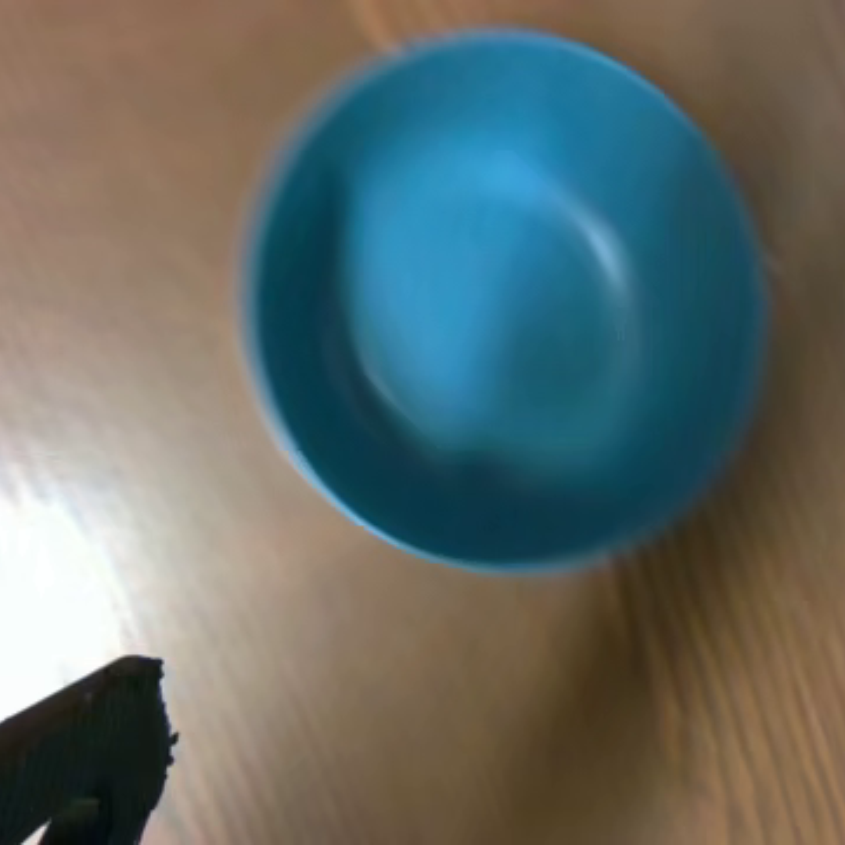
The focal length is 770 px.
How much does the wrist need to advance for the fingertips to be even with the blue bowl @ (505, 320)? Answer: Counting only the direction the gripper points, the blue bowl @ (505, 320) is ahead of the jaw tips by 0.218 metres.
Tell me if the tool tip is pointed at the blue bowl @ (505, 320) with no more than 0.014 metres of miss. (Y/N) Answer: N.
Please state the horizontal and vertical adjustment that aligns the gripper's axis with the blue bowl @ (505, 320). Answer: Aligning the claw with the blue bowl @ (505, 320) in the tool frame takes 0.005 metres left and 0.024 metres down.
